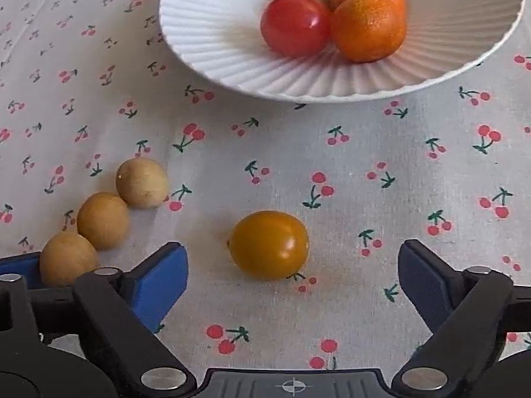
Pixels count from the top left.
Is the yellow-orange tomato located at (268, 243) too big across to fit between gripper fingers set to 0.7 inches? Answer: Yes.
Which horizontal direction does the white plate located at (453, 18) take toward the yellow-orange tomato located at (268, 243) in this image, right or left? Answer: Left.
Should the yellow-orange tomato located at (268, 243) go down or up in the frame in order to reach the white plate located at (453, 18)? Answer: Up.
